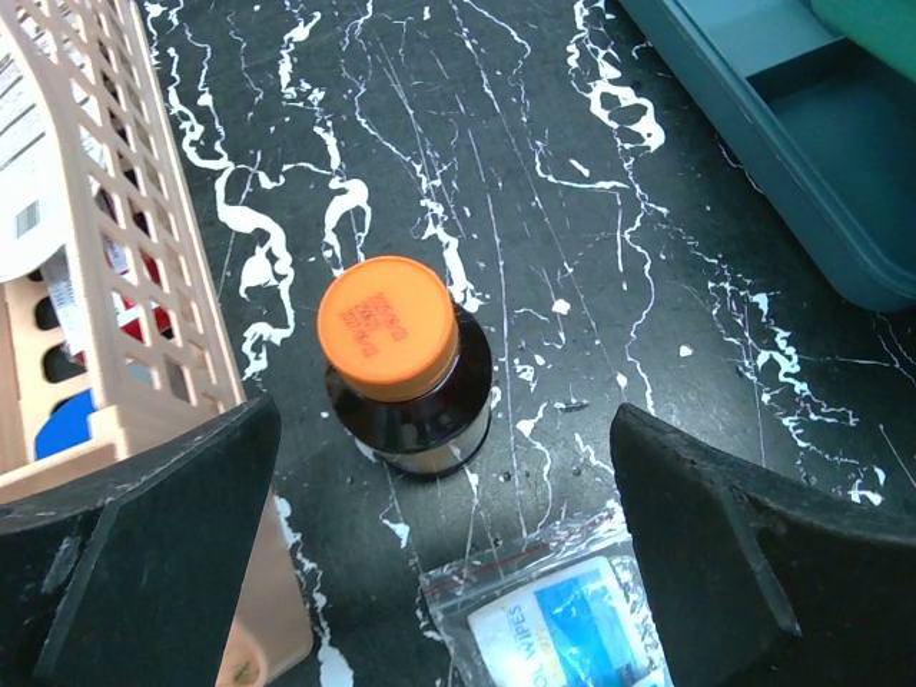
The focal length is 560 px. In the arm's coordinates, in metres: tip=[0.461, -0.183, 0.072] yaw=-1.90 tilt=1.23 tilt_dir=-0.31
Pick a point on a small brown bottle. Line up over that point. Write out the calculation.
Small brown bottle: pixel (408, 378)
Going straight down, the gripper lands at: (440, 418)
Gap right in the image ≈ -0.004 m
Gap up in the image ≈ -0.001 m
Image right, in the arm's axes = (cos(yaw), sin(yaw)) = (cos(-1.90), sin(-1.90)) = (-0.323, -0.946)
Image up, in the arm's axes = (-sin(yaw), cos(yaw)) = (0.946, -0.323)
Move = gap right * image right + gap up * image up = -0.004 * (-0.323, -0.946) + (-0.001) * (0.946, -0.323) = (0.000, 0.004) m
Goal = tip + move = (0.461, -0.183) + (0.000, 0.004) = (0.461, -0.179) m
Distance to move = sqrt(0.000^2 + 0.004^2) = 0.004 m
Lined up to begin with (within 0.02 m)? 0.004 < 0.02, so yes
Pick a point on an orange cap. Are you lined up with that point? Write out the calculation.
Orange cap: pixel (387, 315)
Going straight down, the gripper lands at: (440, 418)
Gap right in the image ≈ -0.008 m
Gap up in the image ≈ 0.012 m
Image right, in the arm's axes = (cos(yaw), sin(yaw)) = (cos(-1.90), sin(-1.90)) = (-0.323, -0.946)
Image up, in the arm's axes = (-sin(yaw), cos(yaw)) = (0.946, -0.323)
Move = gap right * image right + gap up * image up = -0.008 * (-0.323, -0.946) + 0.012 * (0.946, -0.323) = (0.014, 0.004) m
Goal = tip + move = (0.461, -0.183) + (0.014, 0.004) = (0.475, -0.179) m
Distance to move = sqrt(0.014^2 + 0.004^2) = 0.015 m
Lined up (within 0.02 m)? 0.015 < 0.02, so yes
